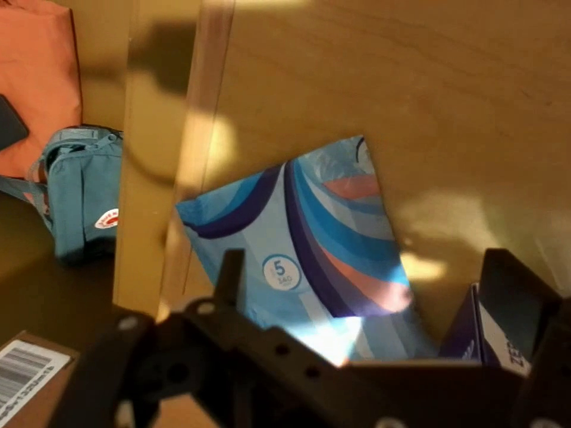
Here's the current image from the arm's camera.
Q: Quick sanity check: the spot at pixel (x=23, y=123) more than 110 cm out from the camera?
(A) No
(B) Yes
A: (A)
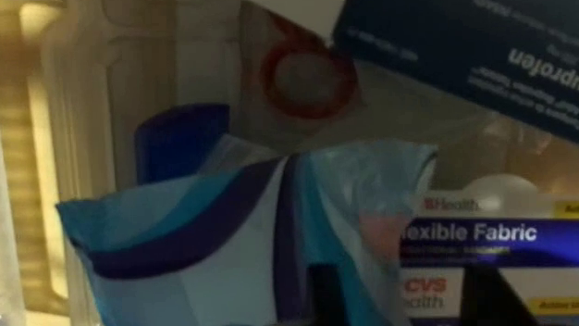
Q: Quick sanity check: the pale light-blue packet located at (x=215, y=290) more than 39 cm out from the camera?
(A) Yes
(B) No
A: (B)
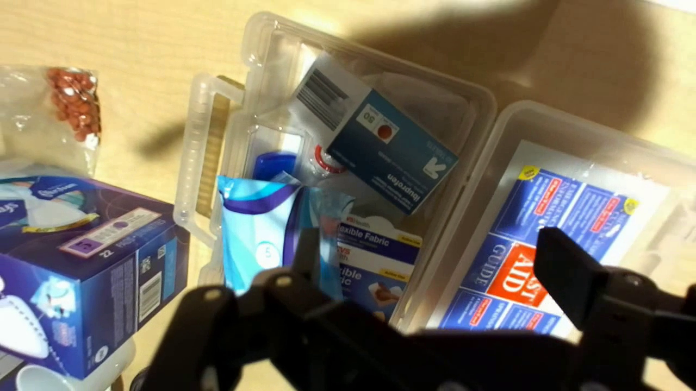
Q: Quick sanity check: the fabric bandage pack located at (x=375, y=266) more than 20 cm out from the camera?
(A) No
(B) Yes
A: (B)
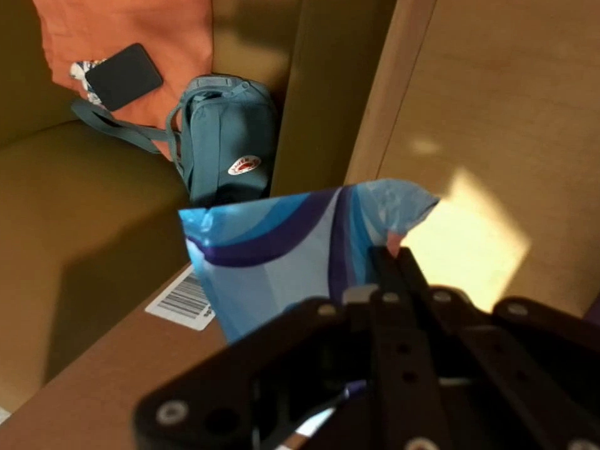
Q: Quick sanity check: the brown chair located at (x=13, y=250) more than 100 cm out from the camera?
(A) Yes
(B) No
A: (B)
